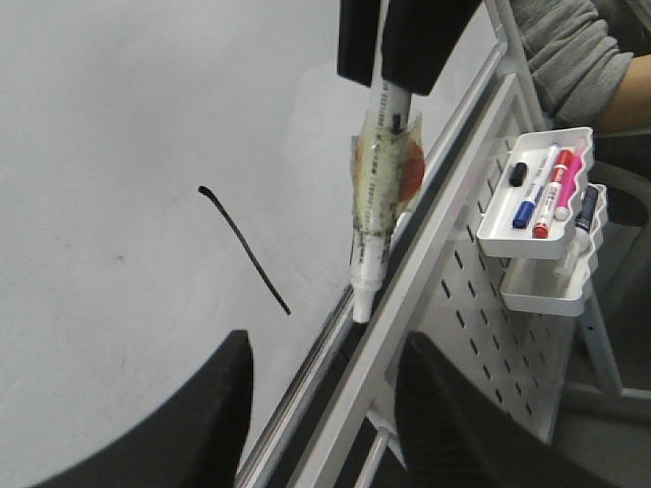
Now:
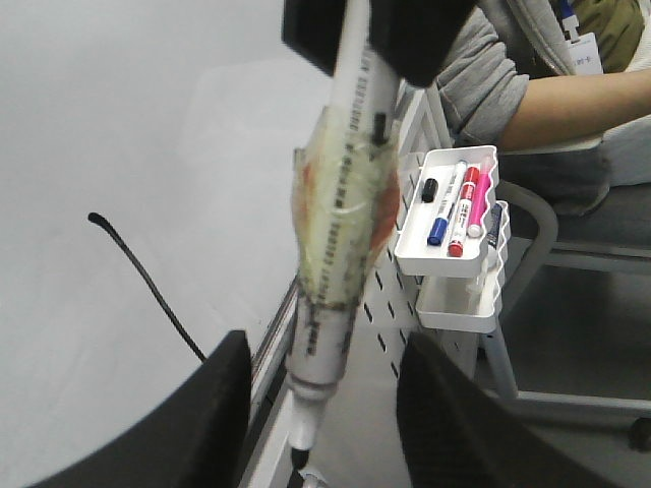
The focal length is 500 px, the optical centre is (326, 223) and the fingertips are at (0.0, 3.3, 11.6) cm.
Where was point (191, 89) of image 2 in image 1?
[287, 87]
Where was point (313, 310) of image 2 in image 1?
[362, 236]
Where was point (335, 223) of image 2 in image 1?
[372, 183]
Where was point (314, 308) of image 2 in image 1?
[362, 235]
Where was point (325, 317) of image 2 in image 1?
[369, 240]
